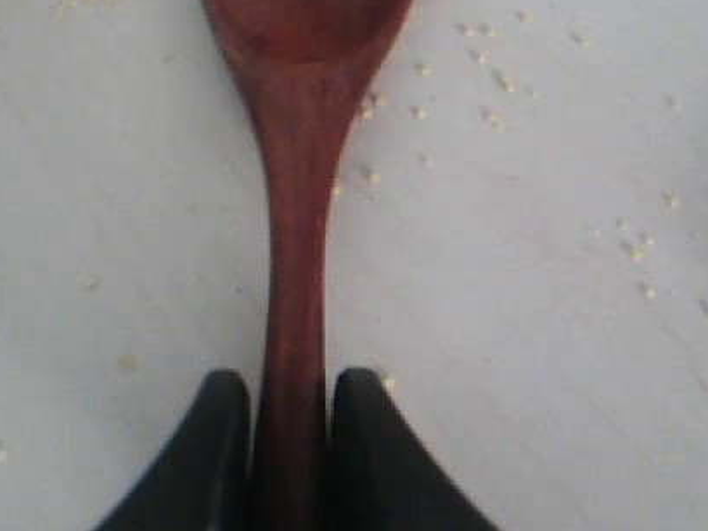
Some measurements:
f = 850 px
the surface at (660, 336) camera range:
136 mm
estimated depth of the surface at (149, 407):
134 mm
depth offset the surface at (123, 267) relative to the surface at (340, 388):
29 mm
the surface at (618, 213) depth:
142 mm
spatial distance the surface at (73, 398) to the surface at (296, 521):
50 mm
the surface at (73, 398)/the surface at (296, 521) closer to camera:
the surface at (296, 521)
